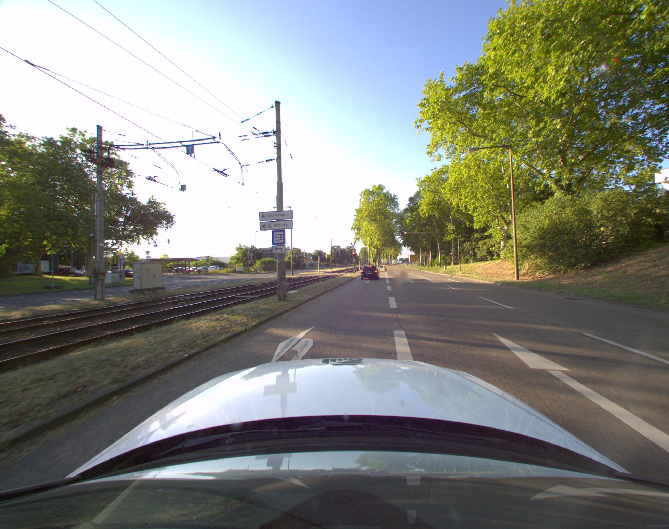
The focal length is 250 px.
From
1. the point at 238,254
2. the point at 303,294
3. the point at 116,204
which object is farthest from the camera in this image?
the point at 238,254

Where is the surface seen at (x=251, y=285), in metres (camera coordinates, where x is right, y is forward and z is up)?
(-7.32, 20.80, -1.83)

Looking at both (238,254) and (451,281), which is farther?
(238,254)

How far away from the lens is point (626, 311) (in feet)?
24.6

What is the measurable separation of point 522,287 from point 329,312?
1290 centimetres

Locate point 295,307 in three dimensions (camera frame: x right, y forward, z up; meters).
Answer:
(-1.53, 8.78, -1.55)

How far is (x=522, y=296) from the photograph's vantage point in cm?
1088

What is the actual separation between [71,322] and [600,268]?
2447 centimetres

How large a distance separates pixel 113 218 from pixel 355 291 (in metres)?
42.4

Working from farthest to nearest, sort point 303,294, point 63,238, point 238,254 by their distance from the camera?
point 238,254
point 63,238
point 303,294

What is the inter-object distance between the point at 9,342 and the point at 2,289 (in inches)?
1031

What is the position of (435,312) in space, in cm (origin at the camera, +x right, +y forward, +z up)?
(296, 774, -151)

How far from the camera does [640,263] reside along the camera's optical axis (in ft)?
42.0

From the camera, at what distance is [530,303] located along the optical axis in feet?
30.2

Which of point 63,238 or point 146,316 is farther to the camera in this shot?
point 63,238

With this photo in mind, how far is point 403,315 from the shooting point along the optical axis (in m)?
7.43

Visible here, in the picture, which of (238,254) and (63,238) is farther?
(238,254)

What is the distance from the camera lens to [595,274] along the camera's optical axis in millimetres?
14146

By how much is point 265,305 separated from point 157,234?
51.7m

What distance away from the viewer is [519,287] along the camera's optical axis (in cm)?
1496

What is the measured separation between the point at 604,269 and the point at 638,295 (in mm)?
7020

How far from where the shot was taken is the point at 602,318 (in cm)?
658

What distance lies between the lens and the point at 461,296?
11.3 m
